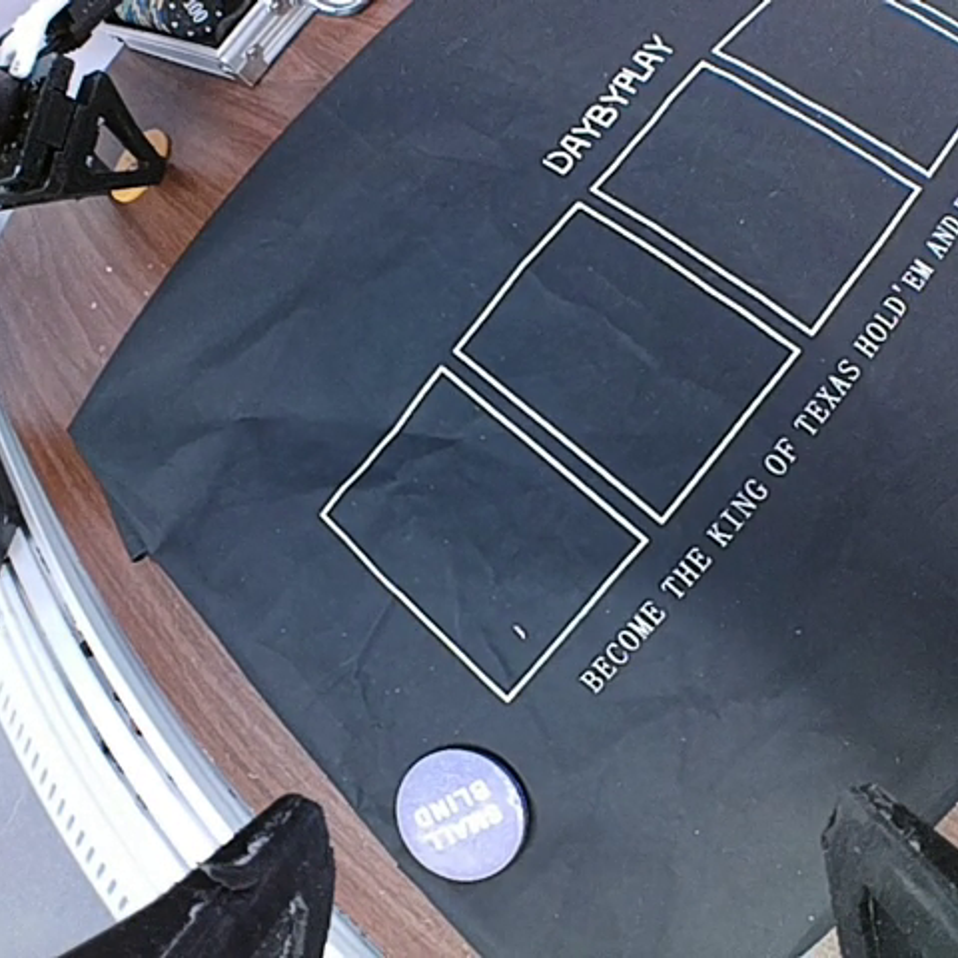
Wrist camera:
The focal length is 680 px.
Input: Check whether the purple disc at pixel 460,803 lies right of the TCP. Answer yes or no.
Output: No
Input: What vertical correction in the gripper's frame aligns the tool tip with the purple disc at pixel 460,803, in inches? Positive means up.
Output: -3.8
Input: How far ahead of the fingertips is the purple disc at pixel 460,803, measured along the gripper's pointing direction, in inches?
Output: 3.3
